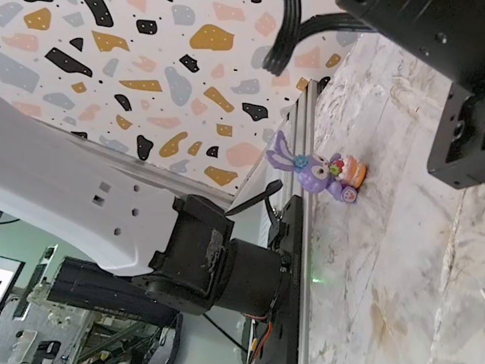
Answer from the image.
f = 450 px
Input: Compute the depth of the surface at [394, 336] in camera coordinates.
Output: Estimated at 0.29 m.
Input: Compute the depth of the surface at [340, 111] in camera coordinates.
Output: Estimated at 0.52 m.
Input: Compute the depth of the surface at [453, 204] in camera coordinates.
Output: Estimated at 0.27 m.
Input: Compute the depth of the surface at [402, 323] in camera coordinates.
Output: Estimated at 0.29 m.
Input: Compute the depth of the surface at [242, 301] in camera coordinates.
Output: Estimated at 0.46 m.
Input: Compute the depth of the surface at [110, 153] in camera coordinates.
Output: Estimated at 0.84 m.
